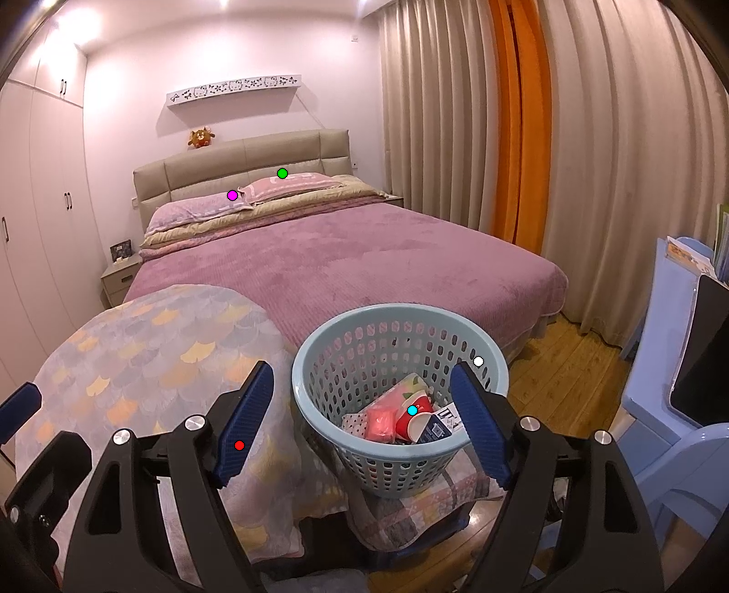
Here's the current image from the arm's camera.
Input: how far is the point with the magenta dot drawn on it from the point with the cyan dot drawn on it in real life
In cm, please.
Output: 171.2
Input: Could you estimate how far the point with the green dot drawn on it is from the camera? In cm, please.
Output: 202.3
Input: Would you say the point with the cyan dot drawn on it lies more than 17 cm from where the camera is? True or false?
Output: True
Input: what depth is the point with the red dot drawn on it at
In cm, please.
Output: 7.2
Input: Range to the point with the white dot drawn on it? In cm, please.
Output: 36.5
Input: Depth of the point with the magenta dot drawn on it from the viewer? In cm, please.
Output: 158.0
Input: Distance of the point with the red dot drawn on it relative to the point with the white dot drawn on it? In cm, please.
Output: 35.6
